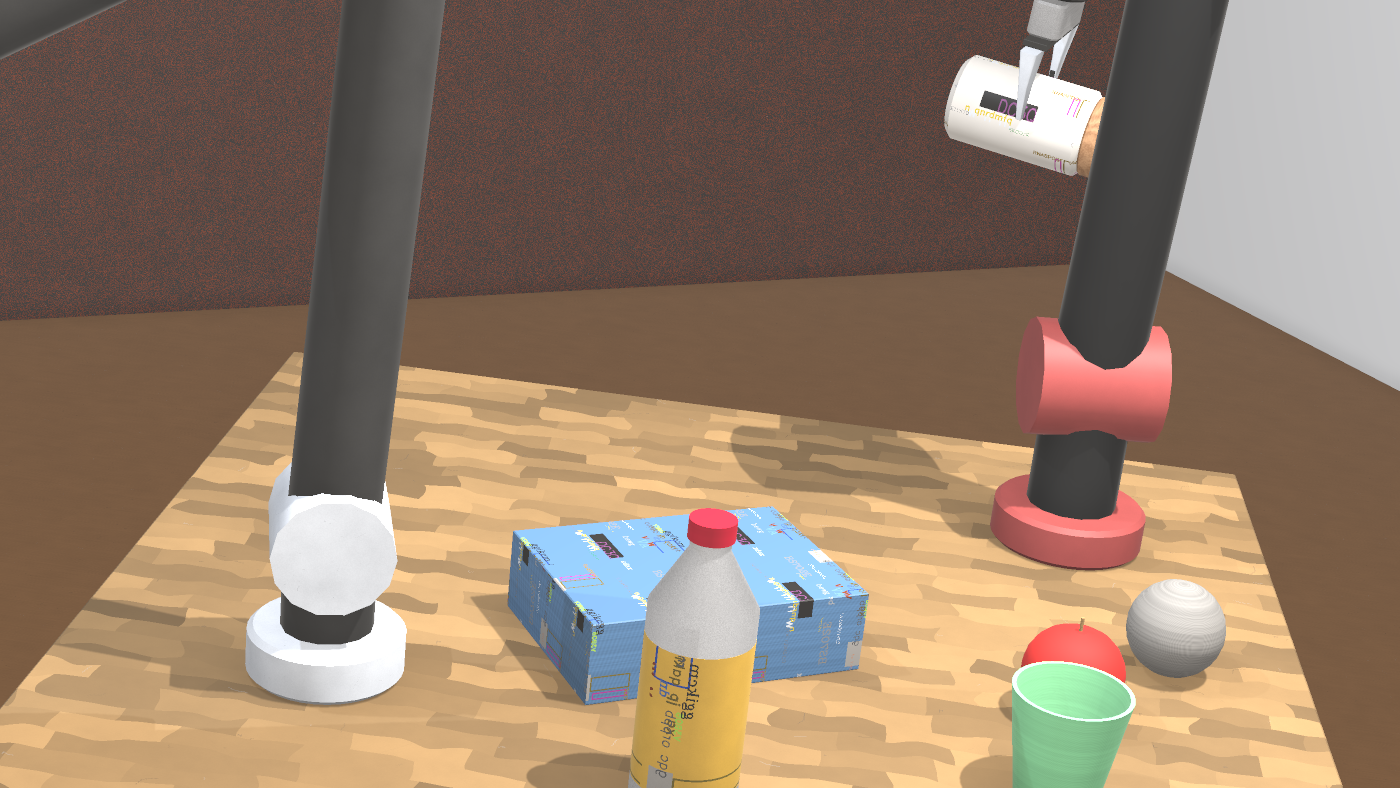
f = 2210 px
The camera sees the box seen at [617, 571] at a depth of 1.6 m.
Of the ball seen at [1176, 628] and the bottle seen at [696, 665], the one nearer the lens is the bottle.
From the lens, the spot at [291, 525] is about 1.4 m away.
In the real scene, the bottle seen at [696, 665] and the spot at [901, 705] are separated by 0.3 m, point to point.
